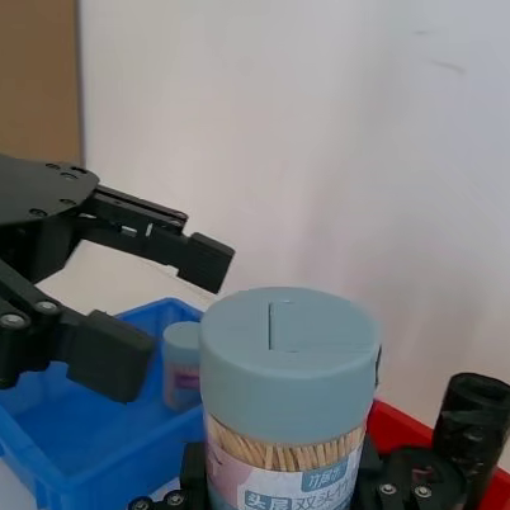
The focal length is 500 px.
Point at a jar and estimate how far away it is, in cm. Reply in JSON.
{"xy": [289, 354], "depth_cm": 11.1}
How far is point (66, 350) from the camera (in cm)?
12.4
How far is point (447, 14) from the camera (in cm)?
41.4
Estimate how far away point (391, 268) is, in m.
0.519
